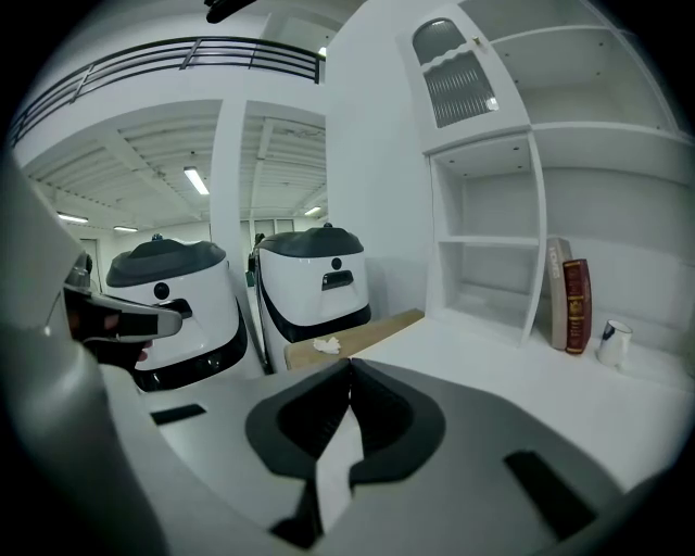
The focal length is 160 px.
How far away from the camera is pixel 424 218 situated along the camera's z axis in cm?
72.2

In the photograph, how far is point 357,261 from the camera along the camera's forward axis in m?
0.829

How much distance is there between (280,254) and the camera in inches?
25.39

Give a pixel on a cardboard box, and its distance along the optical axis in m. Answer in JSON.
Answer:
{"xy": [358, 336], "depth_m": 0.567}

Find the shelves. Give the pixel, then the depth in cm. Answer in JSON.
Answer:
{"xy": [479, 270], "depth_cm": 54.0}

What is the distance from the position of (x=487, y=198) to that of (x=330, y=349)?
76.5 cm

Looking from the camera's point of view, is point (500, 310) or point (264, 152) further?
point (264, 152)

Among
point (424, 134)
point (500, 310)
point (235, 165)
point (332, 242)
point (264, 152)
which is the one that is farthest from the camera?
point (264, 152)

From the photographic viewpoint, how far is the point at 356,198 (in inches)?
44.17

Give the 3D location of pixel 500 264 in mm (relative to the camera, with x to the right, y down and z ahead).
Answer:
(543, -45, 472)

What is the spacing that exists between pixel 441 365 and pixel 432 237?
34.7 cm

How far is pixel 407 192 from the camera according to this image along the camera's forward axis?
76.7 centimetres

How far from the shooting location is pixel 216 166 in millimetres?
928

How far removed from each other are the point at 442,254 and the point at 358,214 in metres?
0.802

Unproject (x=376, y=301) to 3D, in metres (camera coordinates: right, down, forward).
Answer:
(0.179, 0.168, 1.102)

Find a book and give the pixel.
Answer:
(576, 305)

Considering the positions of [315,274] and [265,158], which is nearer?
[315,274]

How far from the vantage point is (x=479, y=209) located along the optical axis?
19.68 inches

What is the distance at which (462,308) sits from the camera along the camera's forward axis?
20.46 inches

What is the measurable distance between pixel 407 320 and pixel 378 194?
2.459ft
